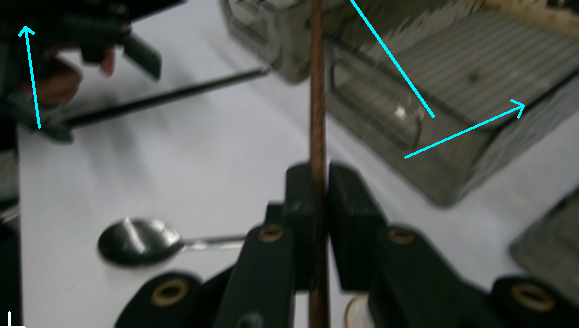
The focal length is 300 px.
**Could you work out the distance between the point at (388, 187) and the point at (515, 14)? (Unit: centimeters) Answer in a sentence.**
The distance is about 26.8 cm.

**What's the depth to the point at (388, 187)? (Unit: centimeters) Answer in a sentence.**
It's about 21.2 cm away.

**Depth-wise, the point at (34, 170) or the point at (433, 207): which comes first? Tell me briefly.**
Closer: the point at (433, 207)

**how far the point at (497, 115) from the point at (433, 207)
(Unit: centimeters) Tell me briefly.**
Just about 10.5 cm.

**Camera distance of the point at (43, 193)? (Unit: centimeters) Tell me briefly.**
26.0 cm from the camera.

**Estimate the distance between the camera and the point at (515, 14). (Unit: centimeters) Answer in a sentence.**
The point at (515, 14) sits about 31.6 cm away.

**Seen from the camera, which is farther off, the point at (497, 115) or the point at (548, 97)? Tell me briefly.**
The point at (497, 115), I'd say.

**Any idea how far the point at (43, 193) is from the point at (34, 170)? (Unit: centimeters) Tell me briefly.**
Roughly 3.7 cm.

